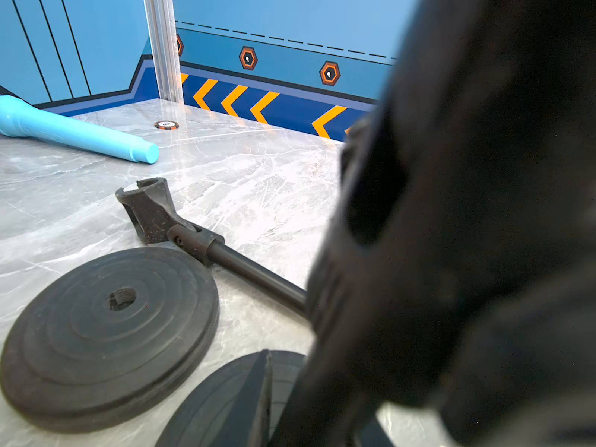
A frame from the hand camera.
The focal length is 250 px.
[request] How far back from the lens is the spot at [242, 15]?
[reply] Around 0.545 m.
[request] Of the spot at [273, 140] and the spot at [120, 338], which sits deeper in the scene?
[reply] Farther: the spot at [273, 140]
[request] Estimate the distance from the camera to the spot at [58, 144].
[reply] Looks like 0.352 m.
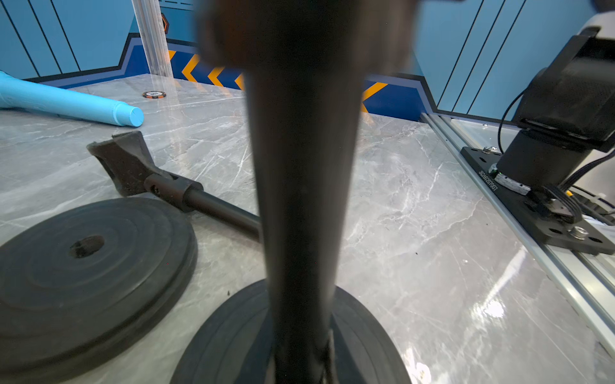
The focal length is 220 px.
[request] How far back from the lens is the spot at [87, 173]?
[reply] Around 0.217 m.
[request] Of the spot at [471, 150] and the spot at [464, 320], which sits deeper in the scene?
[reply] Farther: the spot at [471, 150]
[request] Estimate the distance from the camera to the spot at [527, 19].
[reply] Looks like 0.420 m.
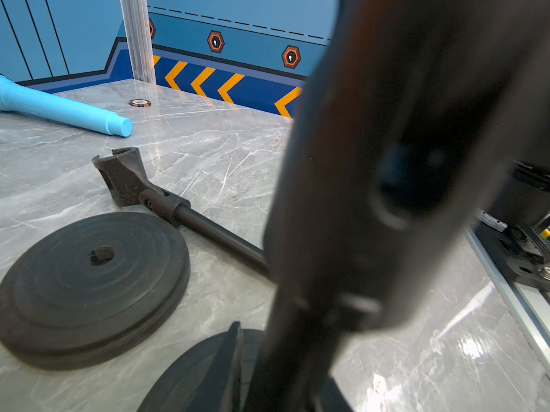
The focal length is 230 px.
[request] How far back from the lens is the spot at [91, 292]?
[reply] Around 0.139 m.
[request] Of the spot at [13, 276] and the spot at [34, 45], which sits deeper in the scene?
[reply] Farther: the spot at [34, 45]
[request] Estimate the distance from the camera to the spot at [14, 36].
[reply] Looks like 0.384 m.
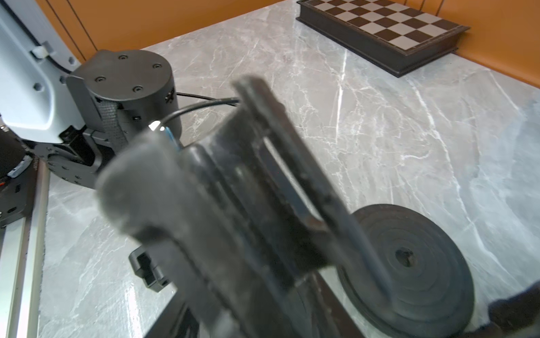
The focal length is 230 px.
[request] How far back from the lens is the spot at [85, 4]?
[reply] Around 0.460 m.
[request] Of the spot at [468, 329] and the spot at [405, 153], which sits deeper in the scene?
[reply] Farther: the spot at [405, 153]
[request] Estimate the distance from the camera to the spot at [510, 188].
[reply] Looks like 0.279 m.
